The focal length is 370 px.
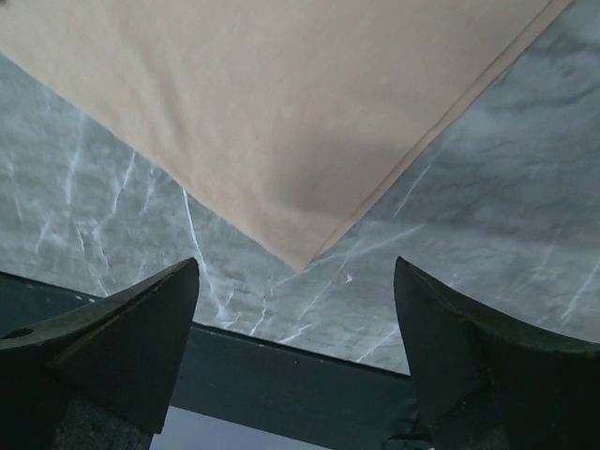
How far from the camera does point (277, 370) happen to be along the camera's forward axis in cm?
26.9

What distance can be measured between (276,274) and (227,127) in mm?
90

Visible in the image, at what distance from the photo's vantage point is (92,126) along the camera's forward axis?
18.7 centimetres

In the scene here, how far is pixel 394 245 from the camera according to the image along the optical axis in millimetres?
187

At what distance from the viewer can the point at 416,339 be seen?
0.379 ft

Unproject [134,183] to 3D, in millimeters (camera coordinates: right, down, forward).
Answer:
(-95, -22, 202)

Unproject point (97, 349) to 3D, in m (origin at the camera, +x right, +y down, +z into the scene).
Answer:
(-0.045, 0.027, 0.079)

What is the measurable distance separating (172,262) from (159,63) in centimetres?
12.0

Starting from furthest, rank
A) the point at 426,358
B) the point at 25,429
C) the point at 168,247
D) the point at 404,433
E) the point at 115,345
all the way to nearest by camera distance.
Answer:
the point at 404,433 > the point at 168,247 > the point at 426,358 > the point at 115,345 > the point at 25,429

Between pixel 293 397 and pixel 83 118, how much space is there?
0.24 metres

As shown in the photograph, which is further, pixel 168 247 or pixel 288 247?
pixel 168 247

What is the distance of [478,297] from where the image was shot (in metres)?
0.20

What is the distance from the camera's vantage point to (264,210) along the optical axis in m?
0.19

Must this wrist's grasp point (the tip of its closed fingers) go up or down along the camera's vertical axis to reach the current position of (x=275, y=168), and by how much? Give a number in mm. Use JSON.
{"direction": "up", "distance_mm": 45}

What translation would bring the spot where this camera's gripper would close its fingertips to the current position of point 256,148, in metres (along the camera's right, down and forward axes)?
(-0.019, -0.054, 0.025)

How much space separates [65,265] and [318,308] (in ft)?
0.59

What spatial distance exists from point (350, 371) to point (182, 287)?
0.16m

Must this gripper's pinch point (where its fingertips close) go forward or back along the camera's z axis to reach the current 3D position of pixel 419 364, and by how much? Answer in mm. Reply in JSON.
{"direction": "back", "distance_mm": 37}

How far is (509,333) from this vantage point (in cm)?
7.5

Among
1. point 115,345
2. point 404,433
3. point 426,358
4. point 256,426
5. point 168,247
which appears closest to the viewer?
point 115,345

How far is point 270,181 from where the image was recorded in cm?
18.2

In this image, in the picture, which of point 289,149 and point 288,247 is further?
point 288,247

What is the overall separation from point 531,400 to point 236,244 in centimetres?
17.1

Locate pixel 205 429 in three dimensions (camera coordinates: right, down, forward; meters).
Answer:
(-0.097, 0.197, 0.348)

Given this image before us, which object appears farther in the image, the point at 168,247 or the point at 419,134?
the point at 168,247

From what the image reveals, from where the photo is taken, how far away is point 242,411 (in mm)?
311

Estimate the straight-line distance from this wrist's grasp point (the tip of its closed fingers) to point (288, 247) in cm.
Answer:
5.5
